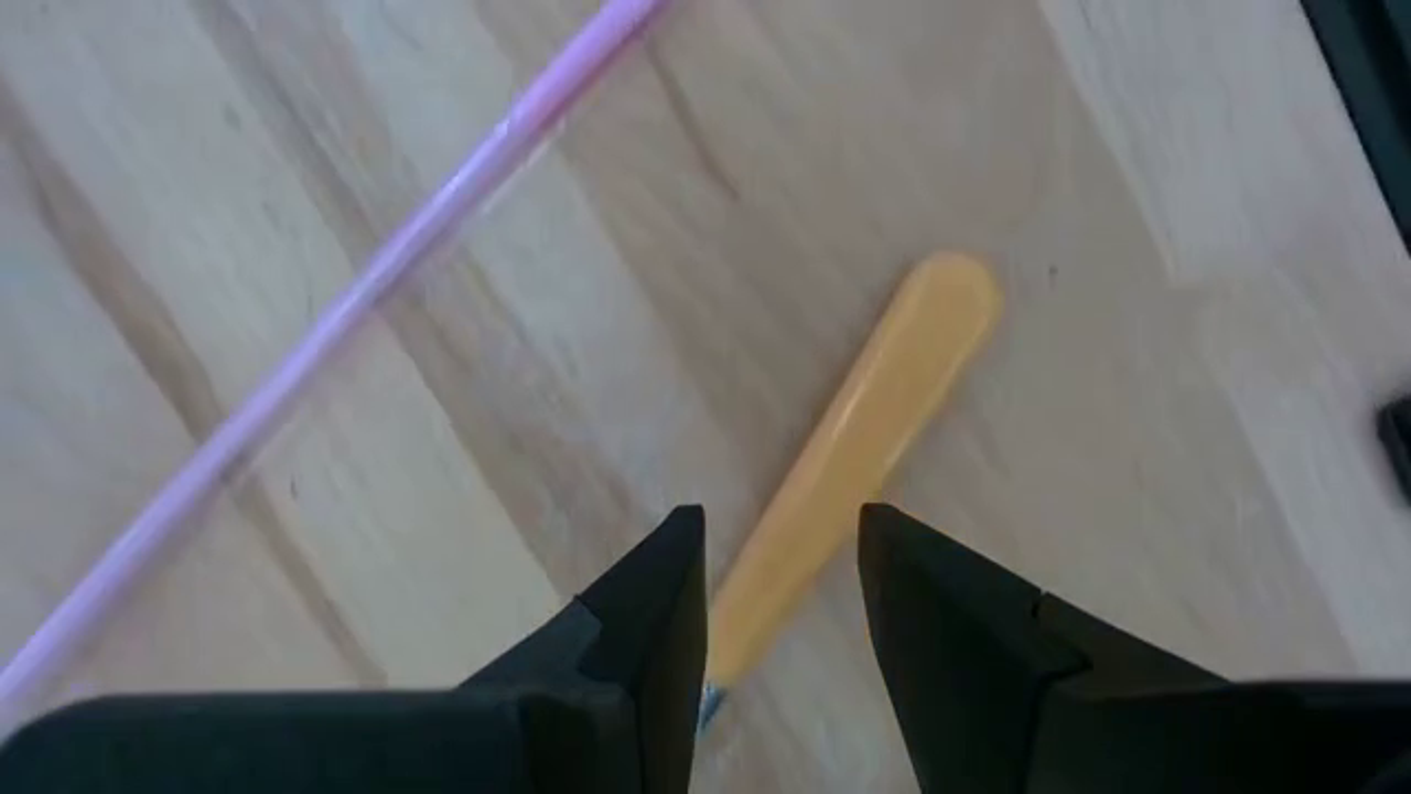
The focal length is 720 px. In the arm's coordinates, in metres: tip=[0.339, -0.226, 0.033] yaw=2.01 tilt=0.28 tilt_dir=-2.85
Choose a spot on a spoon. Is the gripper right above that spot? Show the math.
Spoon: pixel (849, 479)
Spot straight below the gripper: (754, 481)
Gap right in the picture ≈ 0.018 m
Gap up in the picture ≈ 0.001 m
Picture right, in the arm's axes = (cos(yaw), sin(yaw)) = (cos(2.01), sin(2.01)) = (-0.425, 0.905)
Picture up, in the arm's axes = (-sin(yaw), cos(yaw)) = (-0.905, -0.425)
Move = gap right × picture right + gap up × picture up = 0.018 × (-0.425, 0.905) + 0.001 × (-0.905, -0.425) = (-0.009, 0.016) m
Target = tip + move = (0.339, -0.226) + (-0.009, 0.016) = (0.330, -0.210) m
Distance to move = √((-0.009)² + 0.016²) = 0.018 m
Lined up (within 0.02 m)? 0.018 < 0.02, so yes
